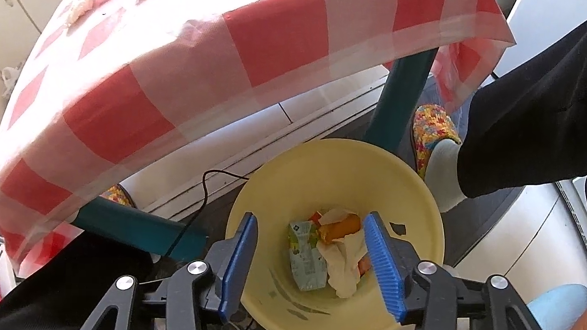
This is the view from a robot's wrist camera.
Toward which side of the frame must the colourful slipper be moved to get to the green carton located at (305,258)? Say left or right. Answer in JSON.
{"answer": "left"}
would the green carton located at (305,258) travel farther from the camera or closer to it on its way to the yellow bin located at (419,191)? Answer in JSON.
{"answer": "closer"}
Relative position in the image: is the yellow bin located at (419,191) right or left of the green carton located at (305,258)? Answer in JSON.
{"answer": "right"}
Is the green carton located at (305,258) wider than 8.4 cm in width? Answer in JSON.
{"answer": false}
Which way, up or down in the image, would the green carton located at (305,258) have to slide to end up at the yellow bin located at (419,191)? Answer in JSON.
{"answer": "up"}
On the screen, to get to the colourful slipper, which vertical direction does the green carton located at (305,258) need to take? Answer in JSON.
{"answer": "up"}
